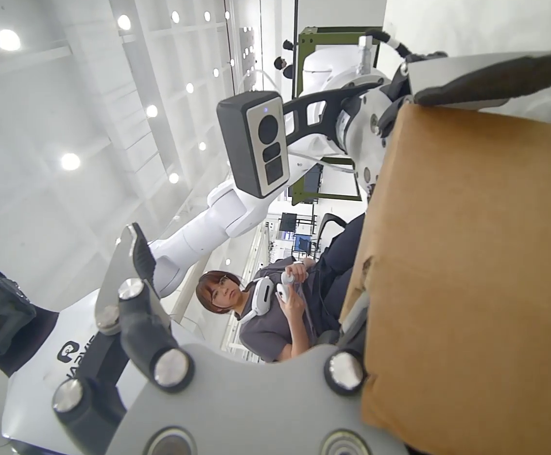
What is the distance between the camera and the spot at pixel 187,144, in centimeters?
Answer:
approximately 546.4 centimeters
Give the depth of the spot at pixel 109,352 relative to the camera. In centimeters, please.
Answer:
approximately 7.6 centimeters
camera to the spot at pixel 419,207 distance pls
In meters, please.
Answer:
approximately 0.072 meters
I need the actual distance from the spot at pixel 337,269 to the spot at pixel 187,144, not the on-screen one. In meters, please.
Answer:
approximately 5.677 meters
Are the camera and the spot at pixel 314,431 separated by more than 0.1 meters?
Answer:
no
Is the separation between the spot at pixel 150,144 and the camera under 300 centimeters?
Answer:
no
